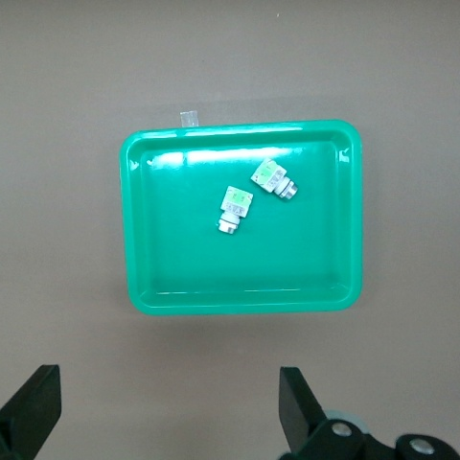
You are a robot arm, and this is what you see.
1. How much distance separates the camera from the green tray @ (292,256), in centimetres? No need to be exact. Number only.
55
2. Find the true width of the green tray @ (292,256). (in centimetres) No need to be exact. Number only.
33
